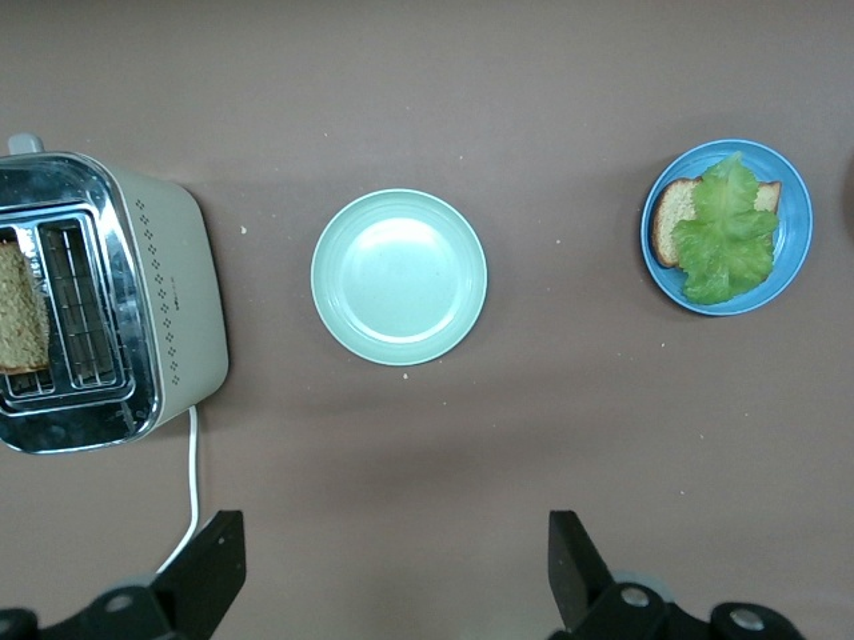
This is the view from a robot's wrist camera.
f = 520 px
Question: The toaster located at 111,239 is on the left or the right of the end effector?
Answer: left

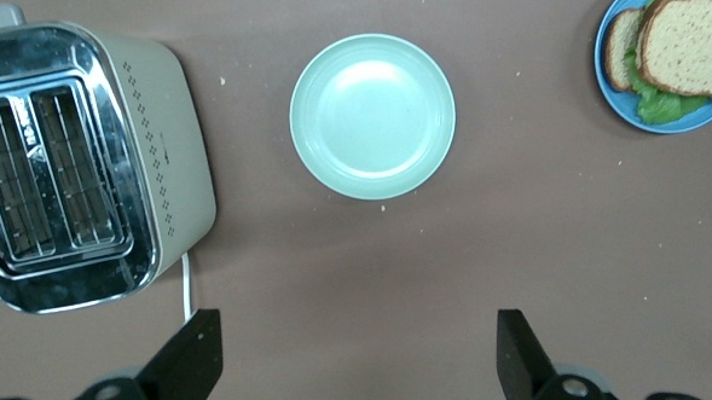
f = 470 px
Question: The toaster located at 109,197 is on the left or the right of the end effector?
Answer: left

